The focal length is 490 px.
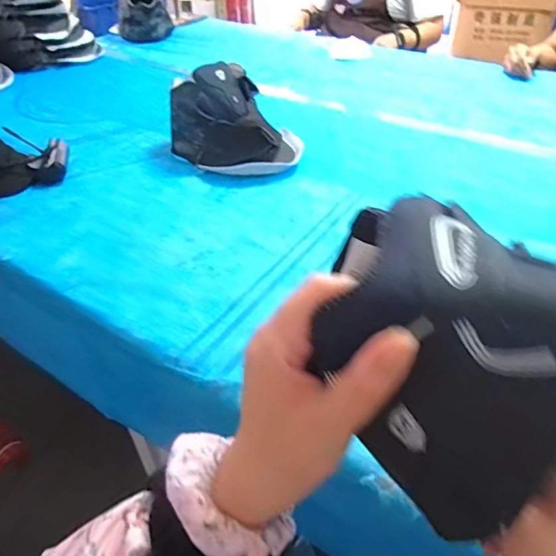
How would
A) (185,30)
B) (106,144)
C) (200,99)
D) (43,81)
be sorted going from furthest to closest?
(185,30)
(43,81)
(106,144)
(200,99)

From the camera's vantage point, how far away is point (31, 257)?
2.400 feet

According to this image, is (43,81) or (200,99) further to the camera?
(43,81)

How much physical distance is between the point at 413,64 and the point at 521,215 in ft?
2.31

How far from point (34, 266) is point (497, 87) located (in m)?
1.05

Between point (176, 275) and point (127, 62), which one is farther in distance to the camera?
point (127, 62)

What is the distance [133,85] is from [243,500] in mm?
1339

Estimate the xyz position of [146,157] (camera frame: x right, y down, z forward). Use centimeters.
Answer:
(-25.0, -23.0, 93.7)

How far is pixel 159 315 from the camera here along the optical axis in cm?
62.1

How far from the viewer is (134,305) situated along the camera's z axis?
64.1 centimetres

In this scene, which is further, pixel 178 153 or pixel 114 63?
pixel 114 63

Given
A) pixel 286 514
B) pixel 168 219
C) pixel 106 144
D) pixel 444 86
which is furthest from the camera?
pixel 444 86

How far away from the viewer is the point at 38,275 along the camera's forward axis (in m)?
0.70

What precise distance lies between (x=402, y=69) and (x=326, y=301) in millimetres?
1200

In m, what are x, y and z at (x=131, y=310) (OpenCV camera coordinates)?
(-0.186, 0.040, 0.637)

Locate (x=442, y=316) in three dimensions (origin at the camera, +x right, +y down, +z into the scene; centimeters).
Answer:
(6.6, 1.5, 19.7)

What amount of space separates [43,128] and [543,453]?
1.19m

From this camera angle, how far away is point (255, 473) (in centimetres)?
24.8

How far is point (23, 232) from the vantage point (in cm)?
78.1

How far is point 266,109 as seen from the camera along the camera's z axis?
103.5 cm

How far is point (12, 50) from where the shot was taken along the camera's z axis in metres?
1.36

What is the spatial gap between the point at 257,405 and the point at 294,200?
60.1 cm

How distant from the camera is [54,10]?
1.36 m
